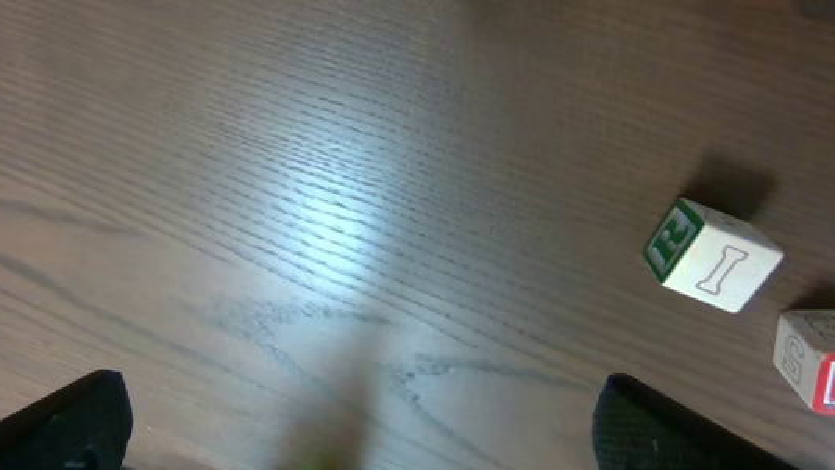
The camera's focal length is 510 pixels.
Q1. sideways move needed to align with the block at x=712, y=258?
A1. Right 134 millimeters

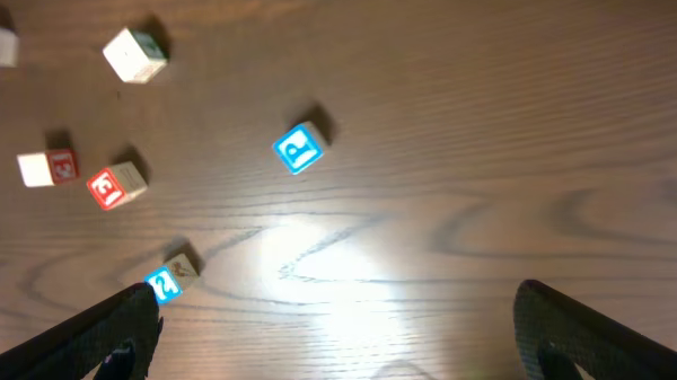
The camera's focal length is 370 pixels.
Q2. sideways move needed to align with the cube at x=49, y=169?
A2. Left 258 millimeters

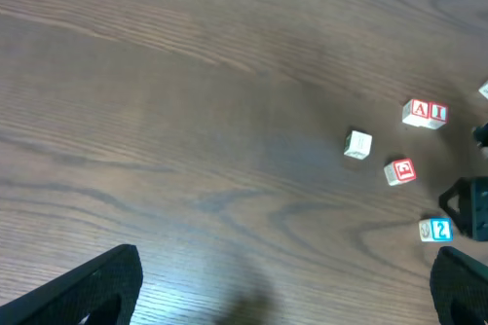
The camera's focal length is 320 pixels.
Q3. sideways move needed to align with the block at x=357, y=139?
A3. Right 107 millimeters

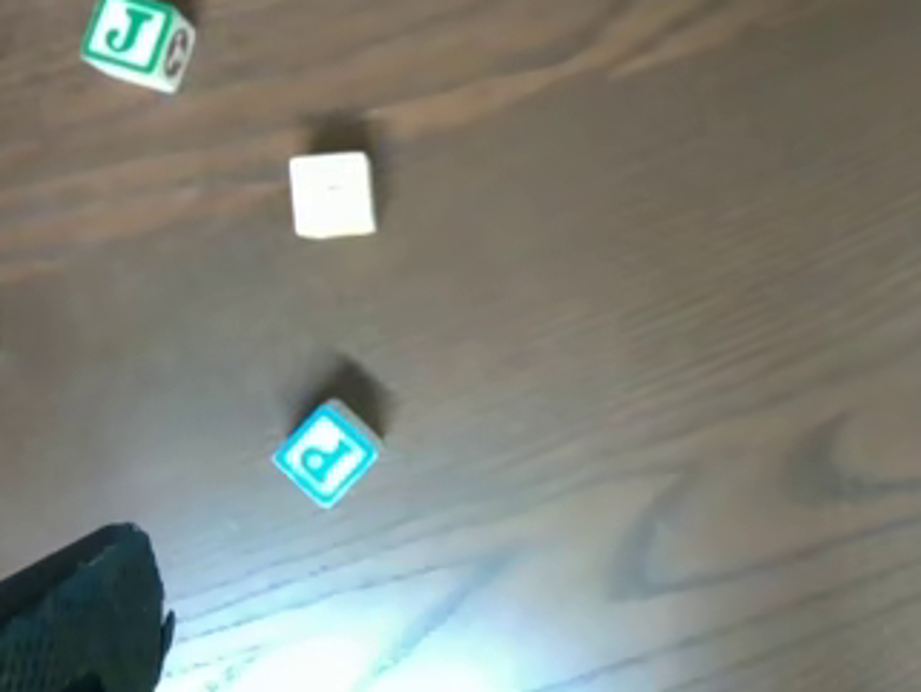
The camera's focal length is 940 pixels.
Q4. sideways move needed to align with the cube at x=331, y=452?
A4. Left 108 millimeters

